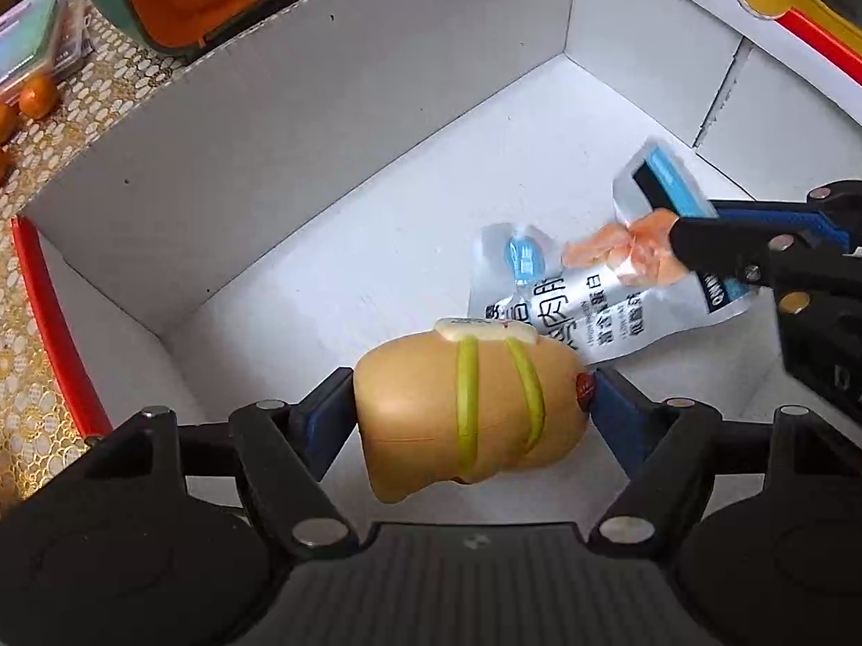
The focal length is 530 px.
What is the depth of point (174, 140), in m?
0.157
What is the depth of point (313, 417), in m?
0.109
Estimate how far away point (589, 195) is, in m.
0.252
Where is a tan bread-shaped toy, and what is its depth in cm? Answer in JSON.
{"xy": [470, 399], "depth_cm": 12.6}
